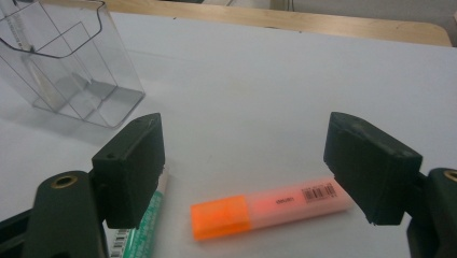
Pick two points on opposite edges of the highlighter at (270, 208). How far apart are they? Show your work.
Real size ≈ 2.2 cm
Endpoints: (267, 191), (274, 223)
Size in the image = √((274 - 267)² + (223 - 191)²) = 33 px
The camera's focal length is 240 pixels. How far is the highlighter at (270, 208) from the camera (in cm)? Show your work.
Distance from the camera = focal length · real size / size in the image = 240 · 2.2 / 33 = 16.0 cm
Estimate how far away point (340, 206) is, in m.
0.165
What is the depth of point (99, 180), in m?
0.068
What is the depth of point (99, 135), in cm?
23.6
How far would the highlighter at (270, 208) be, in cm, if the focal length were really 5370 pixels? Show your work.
Distance from the camera = focal length · real size / size in the image = 5370 · 2.2 / 33 = 358.0 cm
